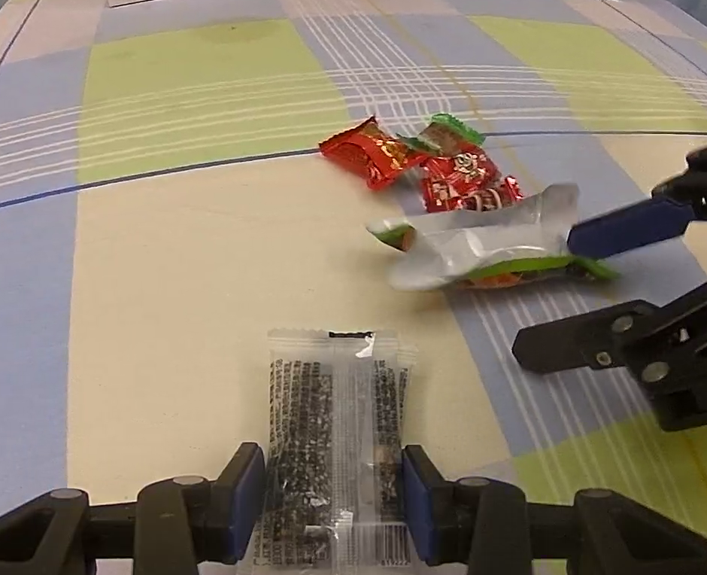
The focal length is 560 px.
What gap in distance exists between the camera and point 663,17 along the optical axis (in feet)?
1.737

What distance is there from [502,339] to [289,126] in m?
0.160

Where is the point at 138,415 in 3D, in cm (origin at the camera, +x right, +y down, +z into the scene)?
(-7.2, 4.2, 17.6)

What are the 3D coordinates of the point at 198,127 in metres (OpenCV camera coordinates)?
(-0.082, -0.086, 0.284)

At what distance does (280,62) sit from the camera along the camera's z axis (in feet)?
1.108

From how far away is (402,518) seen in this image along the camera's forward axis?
0.135m

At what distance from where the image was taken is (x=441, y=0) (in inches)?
17.60

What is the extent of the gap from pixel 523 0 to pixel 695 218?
0.378m

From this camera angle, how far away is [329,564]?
0.129 meters

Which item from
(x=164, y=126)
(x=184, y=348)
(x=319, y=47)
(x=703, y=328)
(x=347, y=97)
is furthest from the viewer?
(x=319, y=47)

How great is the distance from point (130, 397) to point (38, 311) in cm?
6.0

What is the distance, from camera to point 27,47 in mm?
355

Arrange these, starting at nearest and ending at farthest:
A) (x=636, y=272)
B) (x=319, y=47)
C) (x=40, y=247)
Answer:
(x=40, y=247), (x=636, y=272), (x=319, y=47)

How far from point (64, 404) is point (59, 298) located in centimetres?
5.0

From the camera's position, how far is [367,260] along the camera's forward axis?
0.231 m

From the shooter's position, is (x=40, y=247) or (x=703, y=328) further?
(x=40, y=247)

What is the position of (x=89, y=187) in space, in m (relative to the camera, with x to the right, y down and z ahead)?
(-0.127, -0.050, 0.249)

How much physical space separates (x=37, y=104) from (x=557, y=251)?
305 millimetres

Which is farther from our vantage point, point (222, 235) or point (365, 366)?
point (222, 235)

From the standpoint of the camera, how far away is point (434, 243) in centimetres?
20.8

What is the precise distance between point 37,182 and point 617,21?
0.529 m

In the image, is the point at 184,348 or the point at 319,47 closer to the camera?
the point at 184,348

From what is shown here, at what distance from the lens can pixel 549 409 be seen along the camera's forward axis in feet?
0.625
